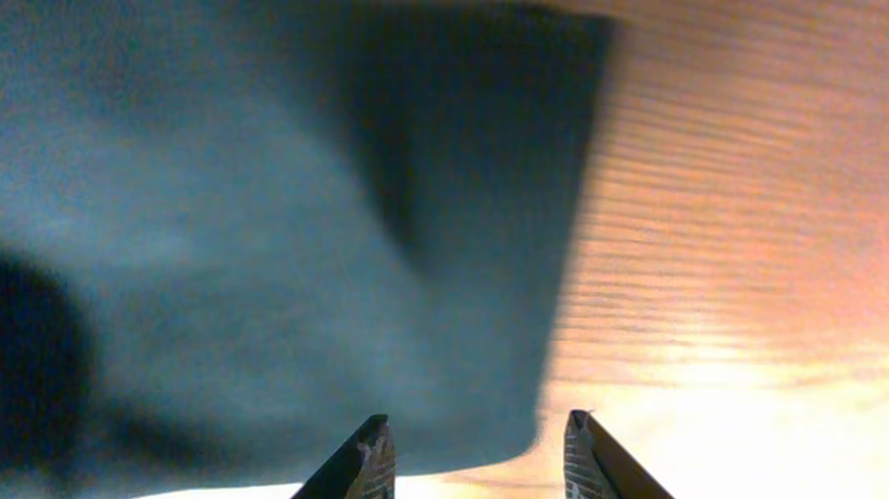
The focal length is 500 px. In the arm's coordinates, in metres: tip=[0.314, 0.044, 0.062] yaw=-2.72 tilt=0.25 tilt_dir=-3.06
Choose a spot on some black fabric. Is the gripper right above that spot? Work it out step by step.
Black fabric: at (289, 166)
Where the gripper would land: (422, 265)
Offset right in the picture ≈ -0.035 m
Offset up in the picture ≈ 0.035 m
Picture right, in the arm's axes = (cos(yaw), sin(yaw)) = (cos(-2.72), sin(-2.72)) = (-0.912, -0.409)
Picture up, in the arm's axes = (-sin(yaw), cos(yaw)) = (0.409, -0.912)
Move = offset right * picture right + offset up * picture up = -0.035 * (-0.912, -0.409) + 0.035 * (0.409, -0.912) = (0.046, -0.018) m
Goal = tip + move = (0.314, 0.044) + (0.046, -0.018) = (0.360, 0.026) m
Length of the move = sqrt(0.046^2 + (-0.018)^2) = 0.049 m
Lined up (within 0.02 m)? 0.049 >= 0.02, so no
